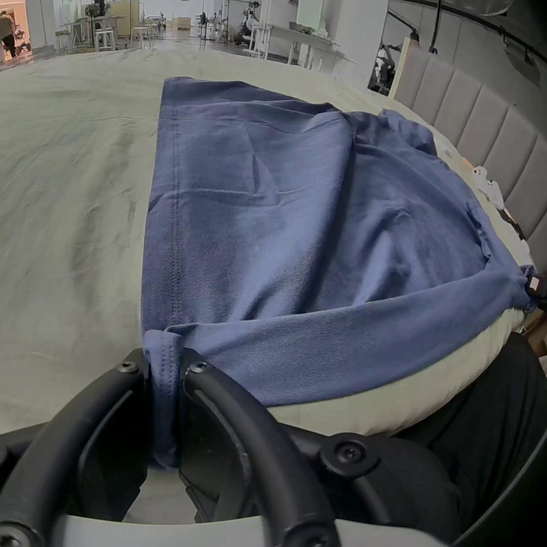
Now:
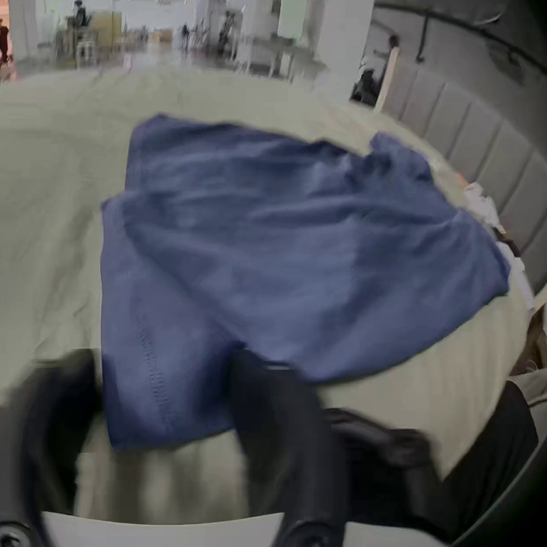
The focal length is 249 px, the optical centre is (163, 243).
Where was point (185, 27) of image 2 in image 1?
[203, 16]
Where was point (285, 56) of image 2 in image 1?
[303, 46]
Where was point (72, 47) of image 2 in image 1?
[89, 35]
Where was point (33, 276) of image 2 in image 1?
[87, 171]
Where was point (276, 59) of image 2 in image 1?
[294, 49]
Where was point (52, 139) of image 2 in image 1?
[91, 97]
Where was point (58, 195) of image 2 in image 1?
[103, 128]
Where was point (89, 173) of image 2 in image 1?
[128, 116]
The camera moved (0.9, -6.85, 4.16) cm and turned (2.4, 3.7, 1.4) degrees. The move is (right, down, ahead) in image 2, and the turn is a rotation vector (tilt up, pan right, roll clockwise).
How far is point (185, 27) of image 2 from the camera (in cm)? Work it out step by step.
Same point in image 1: (203, 16)
Lens distortion: too large to triangulate
Estimated depth ≈ 470.2 cm
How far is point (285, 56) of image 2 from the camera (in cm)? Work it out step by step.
Same point in image 1: (303, 46)
Lens distortion: too large to triangulate
Estimated depth ≈ 319.4 cm
